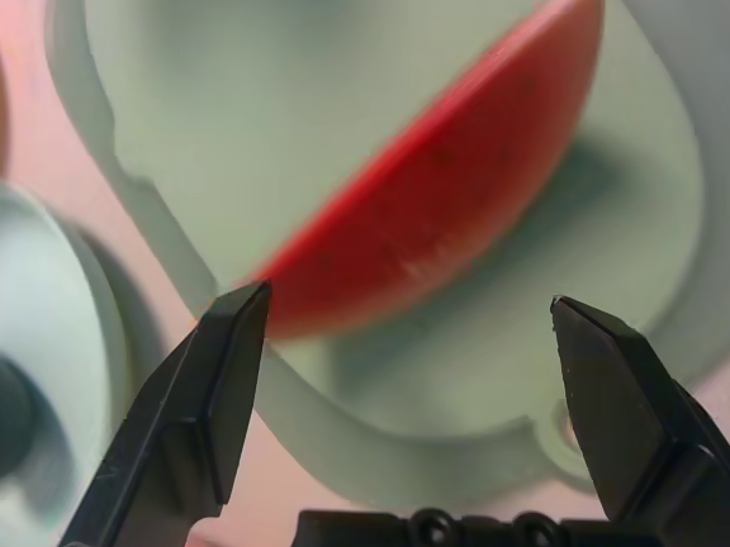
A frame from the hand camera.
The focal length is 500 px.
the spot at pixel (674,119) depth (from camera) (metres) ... 0.145
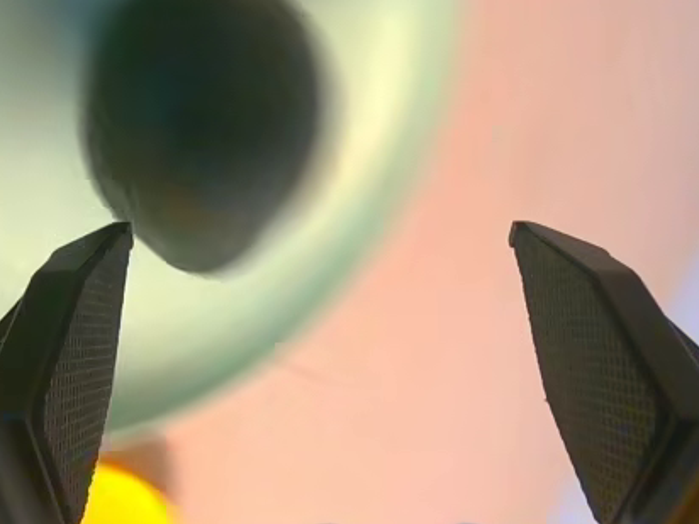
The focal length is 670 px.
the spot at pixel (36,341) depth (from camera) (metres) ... 0.086
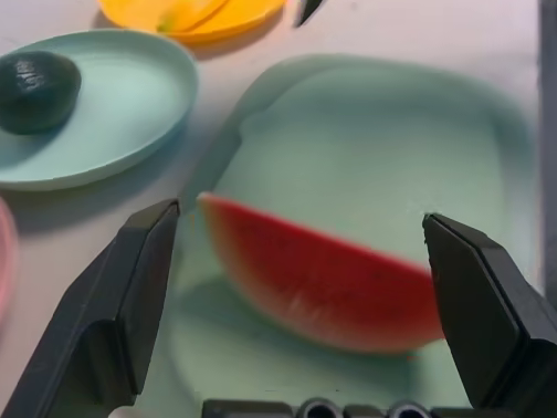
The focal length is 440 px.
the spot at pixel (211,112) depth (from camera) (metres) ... 0.344
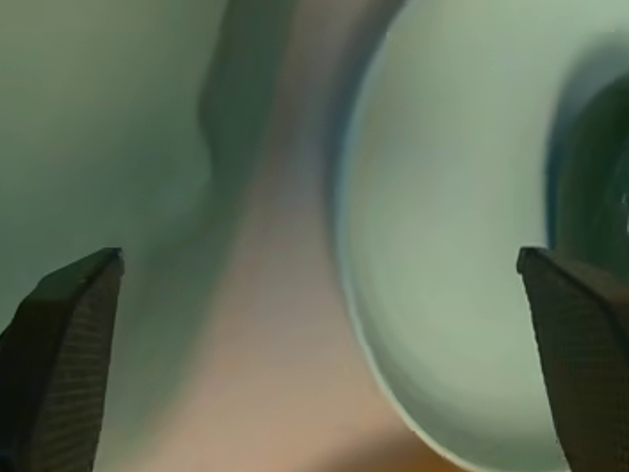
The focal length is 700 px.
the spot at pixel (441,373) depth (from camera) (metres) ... 0.246
